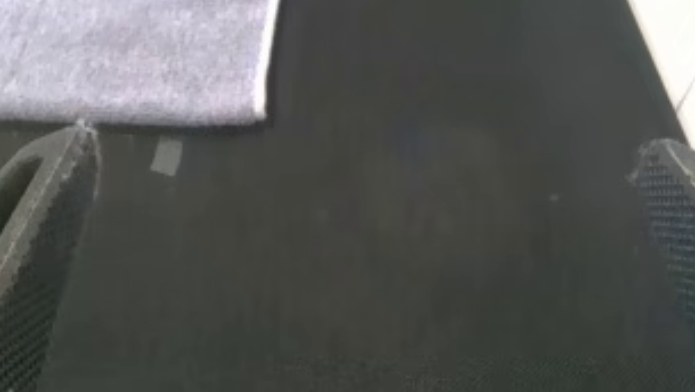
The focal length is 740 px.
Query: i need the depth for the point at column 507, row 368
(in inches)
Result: 12.9in
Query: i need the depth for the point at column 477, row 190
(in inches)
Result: 15.4in
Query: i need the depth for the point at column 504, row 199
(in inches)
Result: 15.3in
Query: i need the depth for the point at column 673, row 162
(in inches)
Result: 4.7in
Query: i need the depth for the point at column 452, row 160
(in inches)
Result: 15.9in
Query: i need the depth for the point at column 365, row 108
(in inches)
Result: 16.6in
